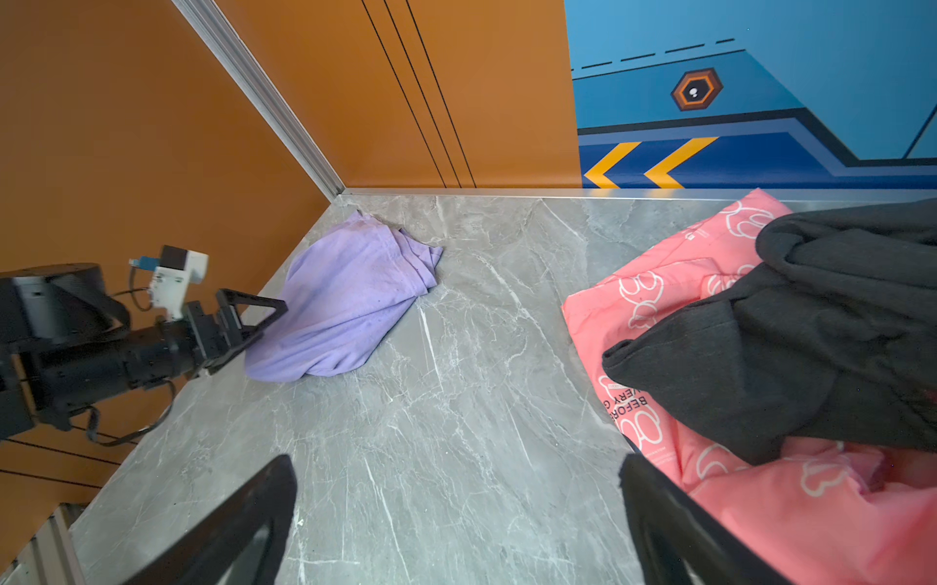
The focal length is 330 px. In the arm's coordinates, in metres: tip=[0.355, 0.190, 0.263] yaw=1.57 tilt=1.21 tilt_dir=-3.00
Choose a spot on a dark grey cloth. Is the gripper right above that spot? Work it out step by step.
Dark grey cloth: pixel (805, 354)
Going straight down, the gripper lands at: (561, 547)
Error right in the picture ≈ 0.193 m
Error up in the picture ≈ 0.088 m
Picture right, in the arm's axes = (cos(yaw), sin(yaw)) = (cos(1.57), sin(1.57)) = (0.001, 1.000)
Picture up, in the arm's axes = (-sin(yaw), cos(yaw)) = (-1.000, 0.001)
Move = error right × picture right + error up × picture up = 0.193 × (0.001, 1.000) + 0.088 × (-1.000, 0.001) = (-0.088, 0.193) m
Goal = tip + move = (0.355, 0.190) + (-0.088, 0.193) = (0.267, 0.383) m
Length of the move = √((-0.088)² + 0.193²) = 0.212 m
Lined up (within 0.02 m)? 0.212 ≥ 0.02, so no
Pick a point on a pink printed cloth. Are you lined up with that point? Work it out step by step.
Pink printed cloth: pixel (831, 510)
Going straight down, the gripper lands at: (561, 547)
Error right in the picture ≈ 0.134 m
Error up in the picture ≈ -0.001 m
Picture right, in the arm's axes = (cos(yaw), sin(yaw)) = (cos(1.57), sin(1.57)) = (0.001, 1.000)
Picture up, in the arm's axes = (-sin(yaw), cos(yaw)) = (-1.000, 0.001)
Move = error right × picture right + error up × picture up = 0.134 × (0.001, 1.000) + (-0.001) × (-1.000, 0.001) = (0.001, 0.134) m
Goal = tip + move = (0.355, 0.190) + (0.001, 0.134) = (0.356, 0.324) m
Length of the move = √(0.001² + 0.134²) = 0.134 m
Lined up (within 0.02 m)? 0.134 ≥ 0.02, so no
